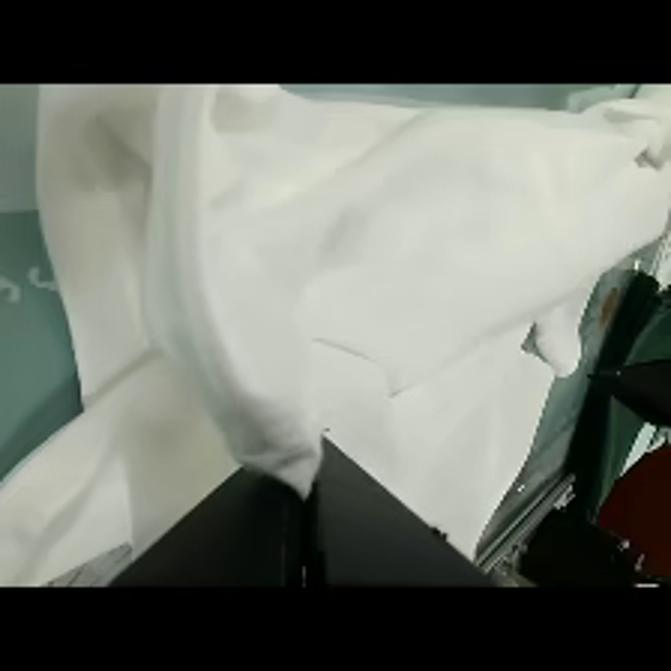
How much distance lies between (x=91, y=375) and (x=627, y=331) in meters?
0.682

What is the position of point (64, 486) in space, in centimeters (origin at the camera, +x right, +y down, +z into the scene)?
(-7.3, 4.1, 21.3)

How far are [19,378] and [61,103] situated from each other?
0.241 feet

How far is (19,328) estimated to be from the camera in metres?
0.191

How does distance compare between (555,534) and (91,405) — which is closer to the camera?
(91,405)

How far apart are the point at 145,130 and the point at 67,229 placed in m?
0.034

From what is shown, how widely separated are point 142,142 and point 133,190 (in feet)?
0.043

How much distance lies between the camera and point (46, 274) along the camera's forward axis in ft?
0.629

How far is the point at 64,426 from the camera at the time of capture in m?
0.211

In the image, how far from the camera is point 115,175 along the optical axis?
194mm

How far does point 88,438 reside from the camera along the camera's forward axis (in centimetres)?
21.6

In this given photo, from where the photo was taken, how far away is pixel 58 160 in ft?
0.593

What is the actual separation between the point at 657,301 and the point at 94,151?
705 millimetres

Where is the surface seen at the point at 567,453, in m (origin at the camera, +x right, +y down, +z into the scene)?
(0.270, 0.113, 0.764)

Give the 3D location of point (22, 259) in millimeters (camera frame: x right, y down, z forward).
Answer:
(-75, -23, 185)

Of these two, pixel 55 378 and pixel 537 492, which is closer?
pixel 55 378

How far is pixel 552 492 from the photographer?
2.446ft

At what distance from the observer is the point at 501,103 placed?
36.5 centimetres

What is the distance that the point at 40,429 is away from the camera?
20.6 cm

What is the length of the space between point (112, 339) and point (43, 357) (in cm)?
2.0
